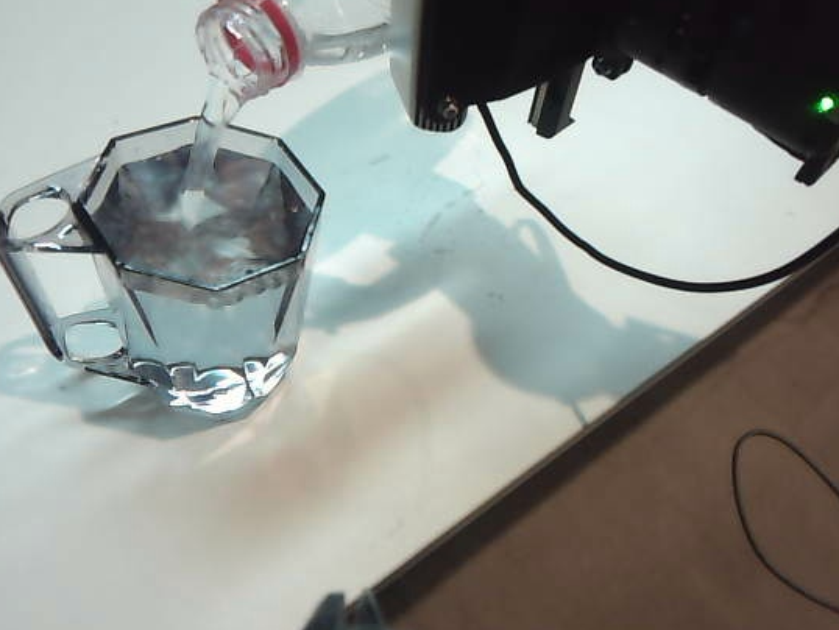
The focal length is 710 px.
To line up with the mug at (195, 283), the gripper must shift left.
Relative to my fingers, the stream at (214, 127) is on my left.
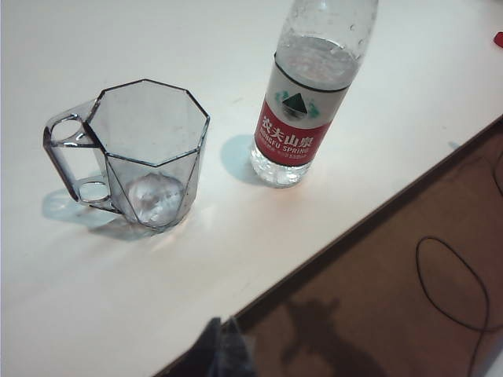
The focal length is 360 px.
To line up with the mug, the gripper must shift left.
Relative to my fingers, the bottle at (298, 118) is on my right.
